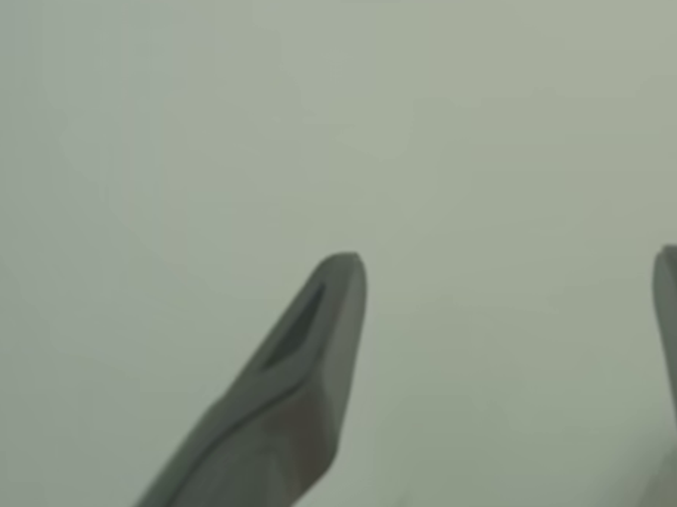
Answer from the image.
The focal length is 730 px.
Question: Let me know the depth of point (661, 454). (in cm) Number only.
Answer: 50.1

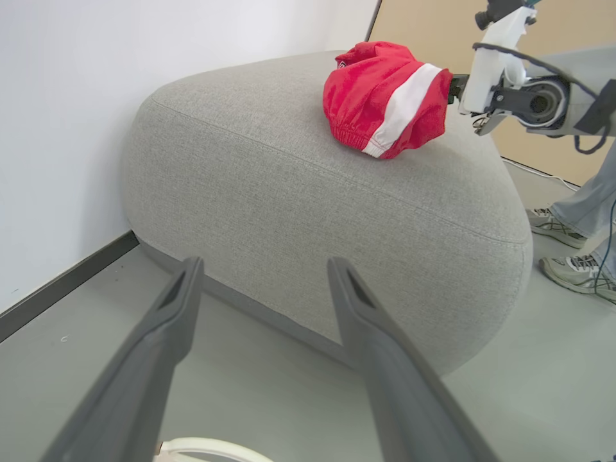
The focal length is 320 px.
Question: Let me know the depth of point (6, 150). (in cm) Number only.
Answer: 29.9

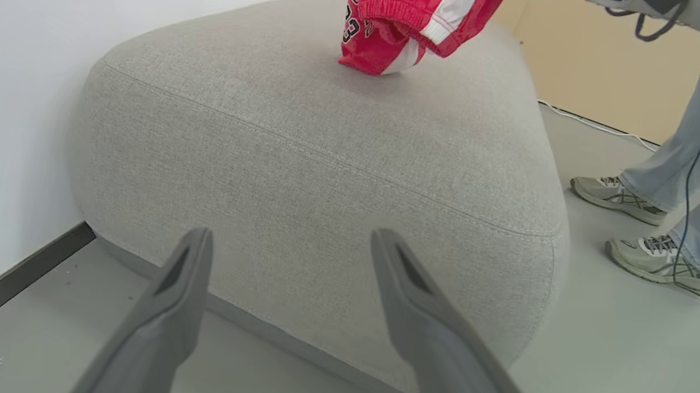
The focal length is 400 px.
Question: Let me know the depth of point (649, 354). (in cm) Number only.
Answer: 79.0

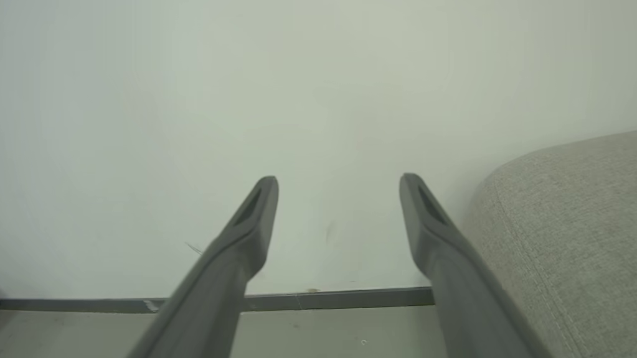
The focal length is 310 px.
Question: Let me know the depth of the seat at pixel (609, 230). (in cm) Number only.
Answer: 18.9

